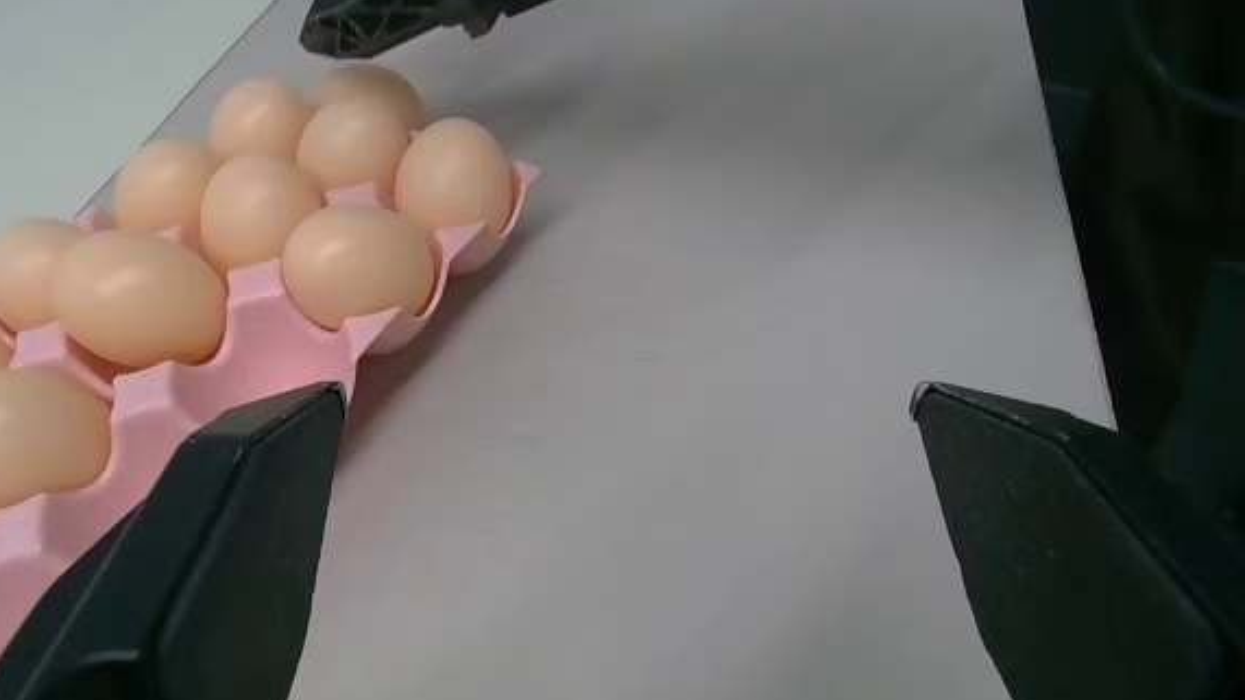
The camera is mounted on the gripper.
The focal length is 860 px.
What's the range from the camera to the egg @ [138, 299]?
24.4 cm.
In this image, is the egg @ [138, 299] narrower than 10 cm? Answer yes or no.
Yes.
